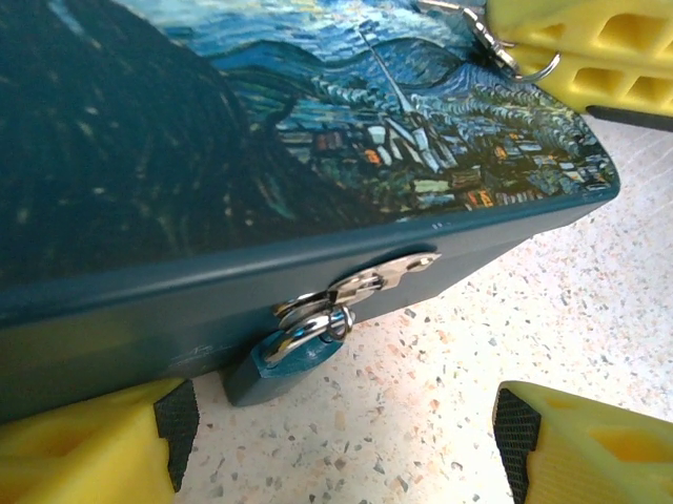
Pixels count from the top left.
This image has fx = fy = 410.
**So, the padlock at (x=286, y=362) or the tin at (x=211, y=158), which would you say is closer to the gripper's fingertips?**
The padlock.

**With a reach of 5.6 centimetres from the fingertips, would the gripper be able to touch the silvery hasp at (x=384, y=275) without moving the arm? Return a boolean.**
True

